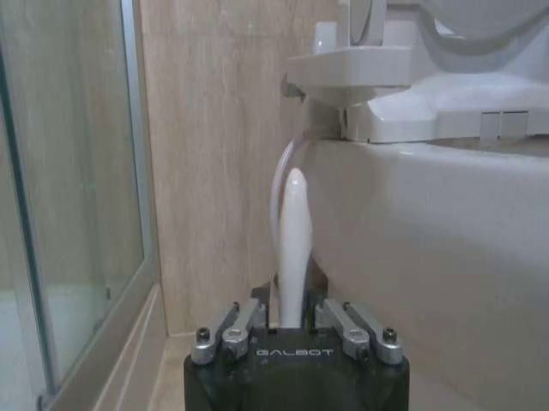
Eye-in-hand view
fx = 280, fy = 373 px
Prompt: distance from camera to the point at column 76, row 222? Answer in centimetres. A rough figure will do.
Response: 46 centimetres

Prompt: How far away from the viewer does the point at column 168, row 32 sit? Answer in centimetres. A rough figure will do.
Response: 62 centimetres

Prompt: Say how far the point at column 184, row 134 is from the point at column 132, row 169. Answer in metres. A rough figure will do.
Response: 0.13 metres

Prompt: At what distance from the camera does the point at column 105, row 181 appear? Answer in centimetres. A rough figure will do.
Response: 55 centimetres

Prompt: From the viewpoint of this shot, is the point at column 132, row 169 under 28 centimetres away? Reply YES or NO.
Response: NO

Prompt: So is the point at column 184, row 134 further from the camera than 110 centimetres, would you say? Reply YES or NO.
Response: NO

